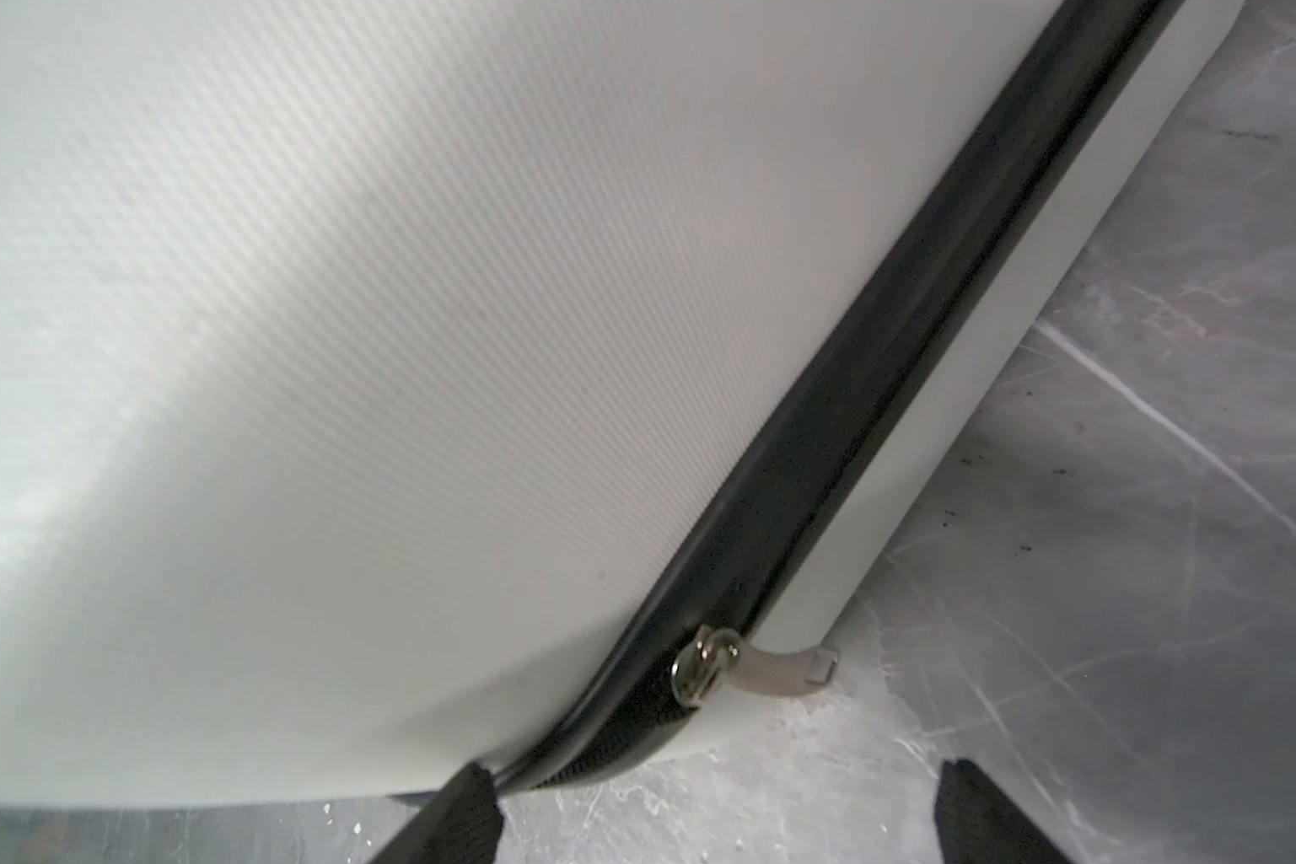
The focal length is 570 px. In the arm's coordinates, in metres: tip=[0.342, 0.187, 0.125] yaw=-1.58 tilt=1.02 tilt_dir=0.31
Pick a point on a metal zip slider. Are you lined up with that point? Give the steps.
Metal zip slider: at (717, 656)
Going straight down, the gripper lands at: (861, 781)
Gap right in the picture ≈ -0.001 m
Gap up in the picture ≈ 0.021 m
Picture right, in the arm's axes = (cos(yaw), sin(yaw)) = (cos(-1.58), sin(-1.58)) = (-0.009, -1.000)
Picture up, in the arm's axes = (-sin(yaw), cos(yaw)) = (1.000, -0.009)
Move = gap right · picture right + gap up · picture up = -0.001 · (-0.009, -1.000) + 0.021 · (1.000, -0.009) = (0.021, 0.001) m
Goal = tip + move = (0.342, 0.187) + (0.021, 0.001) = (0.363, 0.188) m
Distance to move = √(0.021² + 0.001²) = 0.021 m
Lined up (within 0.02 m)? 0.021 ≥ 0.02, so no
